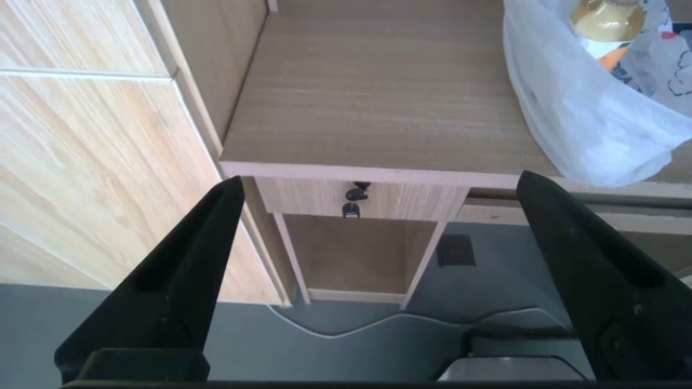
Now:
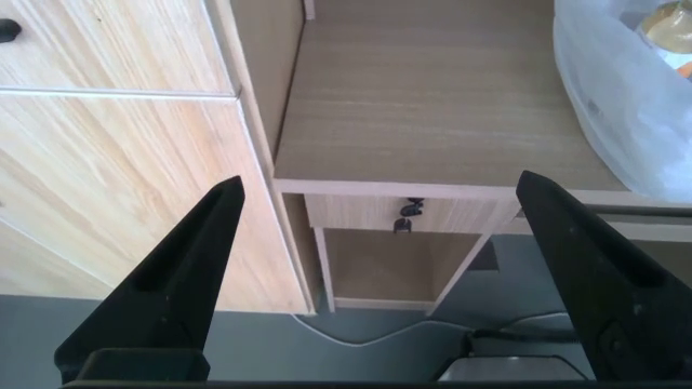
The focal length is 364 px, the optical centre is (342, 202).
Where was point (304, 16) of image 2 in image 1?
[267, 9]
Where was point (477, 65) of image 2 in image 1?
[431, 56]
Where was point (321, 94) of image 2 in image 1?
[275, 82]
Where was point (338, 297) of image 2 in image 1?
[311, 289]
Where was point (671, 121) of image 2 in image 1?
[591, 106]
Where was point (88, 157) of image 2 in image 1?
[40, 137]
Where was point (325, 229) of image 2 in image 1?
[284, 215]
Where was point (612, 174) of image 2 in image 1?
[549, 160]
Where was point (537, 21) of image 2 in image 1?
[495, 15]
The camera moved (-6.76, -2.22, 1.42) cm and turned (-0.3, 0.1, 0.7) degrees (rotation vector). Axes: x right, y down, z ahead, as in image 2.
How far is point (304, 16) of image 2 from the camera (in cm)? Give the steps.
In image 1: (267, 9)
Lens distortion: small
Corrected for the turn = (267, 9) rotated by (0.3, -0.1, -0.7) degrees = (264, 7)
Disparity in x = 264 - 304 = -40 px
Pixels from centre = 264 - 342 = -78 px
Depth = (focal length * move right - pixels from centre * move ahead) / disparity = (364 * (-6.76) - (-78) * 1.42) / (-40) = (-2460.64 - (-110.76)) / (-40) = -2349.88 / (-40) = 58.7 cm
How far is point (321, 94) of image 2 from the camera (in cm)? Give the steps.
In image 1: (275, 82)
Lens distortion: small
Corrected for the turn = (275, 82) rotated by (0.3, -0.1, -0.7) degrees = (273, 81)
Disparity in x = 273 - 321 = -48 px
Pixels from centre = 273 - 342 = -69 px
Depth = (focal length * move right - pixels from centre * move ahead) / disparity = (364 * (-6.76) - (-69) * 1.42) / (-48) = (-2460.64 - (-97.98)) / (-48) = -2362.66 / (-48) = 49.2 cm
